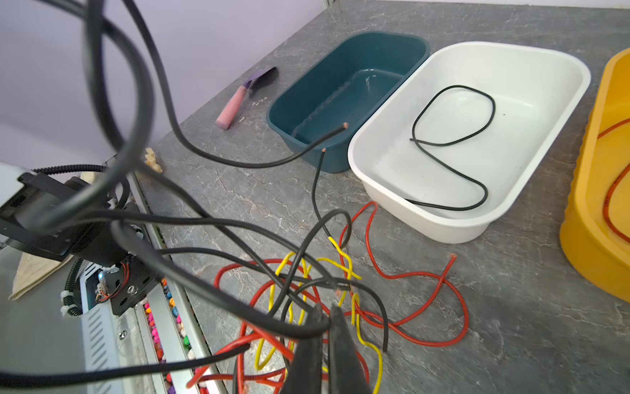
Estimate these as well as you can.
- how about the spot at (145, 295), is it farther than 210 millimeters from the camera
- Yes
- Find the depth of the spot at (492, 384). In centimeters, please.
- 18.9 centimeters
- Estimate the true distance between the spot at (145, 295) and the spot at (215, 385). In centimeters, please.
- 17.0 centimeters
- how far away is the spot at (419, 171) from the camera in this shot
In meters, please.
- 0.301 meters
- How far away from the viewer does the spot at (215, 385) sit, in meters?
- 0.260 meters
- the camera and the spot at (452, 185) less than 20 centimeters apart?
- No
